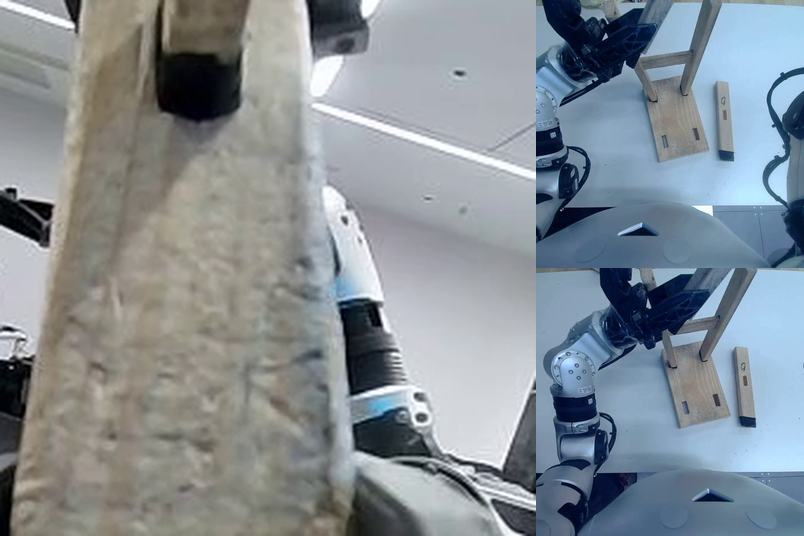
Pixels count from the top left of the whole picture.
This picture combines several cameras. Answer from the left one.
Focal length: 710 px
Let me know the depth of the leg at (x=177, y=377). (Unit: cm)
8.7 centimeters
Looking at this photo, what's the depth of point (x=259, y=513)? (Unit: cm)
8.1 centimeters
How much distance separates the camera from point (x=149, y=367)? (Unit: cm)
8.7 centimeters
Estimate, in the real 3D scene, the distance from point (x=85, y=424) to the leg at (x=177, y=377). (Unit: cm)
1.3 centimeters
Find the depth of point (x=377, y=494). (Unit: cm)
8.2 centimeters
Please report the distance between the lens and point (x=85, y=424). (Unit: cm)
8.3 centimeters
